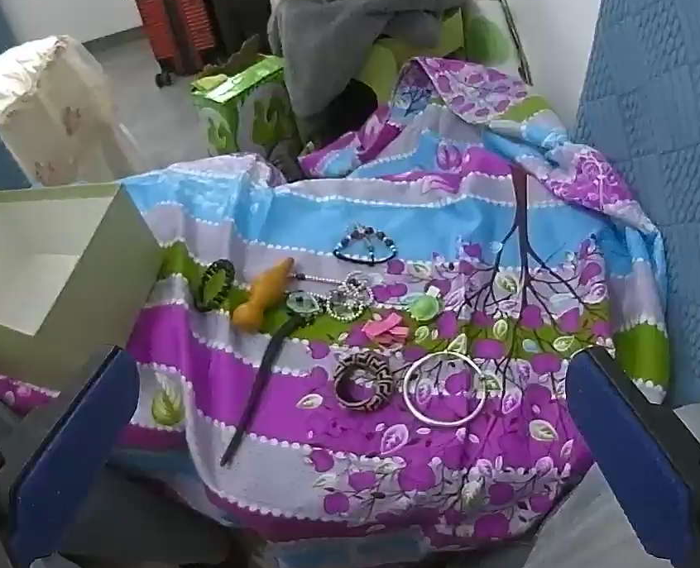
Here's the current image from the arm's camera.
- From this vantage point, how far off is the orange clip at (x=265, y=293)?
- 17.4 inches.
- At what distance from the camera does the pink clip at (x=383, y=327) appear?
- 16.4 inches.
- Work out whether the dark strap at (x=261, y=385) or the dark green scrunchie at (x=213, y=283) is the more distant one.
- The dark green scrunchie.
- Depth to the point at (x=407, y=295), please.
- 17.8 inches.
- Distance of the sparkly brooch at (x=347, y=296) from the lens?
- 18.0 inches.
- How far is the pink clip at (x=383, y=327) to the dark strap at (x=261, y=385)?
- 4.3 inches.
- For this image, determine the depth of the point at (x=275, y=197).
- 21.0 inches.
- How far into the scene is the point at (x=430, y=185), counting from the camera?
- 20.5 inches.
